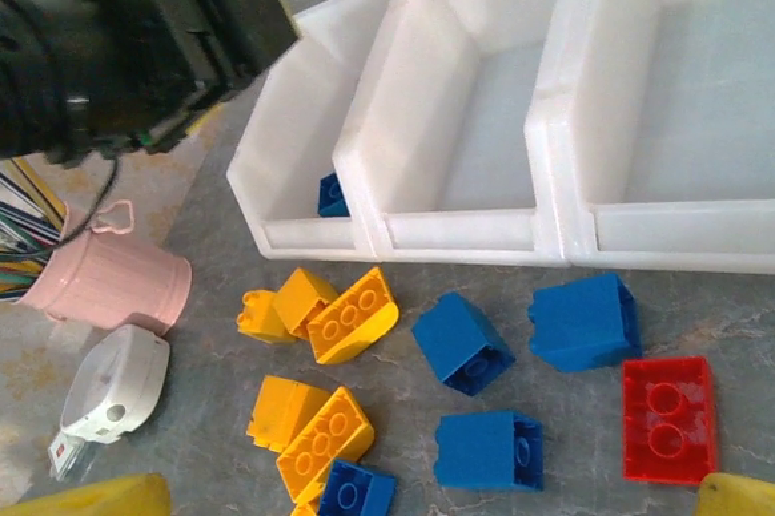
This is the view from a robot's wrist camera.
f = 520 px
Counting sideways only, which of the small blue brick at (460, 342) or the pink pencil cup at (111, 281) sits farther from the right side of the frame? the pink pencil cup
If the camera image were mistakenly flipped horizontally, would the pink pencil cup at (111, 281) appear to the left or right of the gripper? right
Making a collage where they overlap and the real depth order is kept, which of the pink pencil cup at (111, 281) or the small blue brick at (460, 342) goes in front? the small blue brick
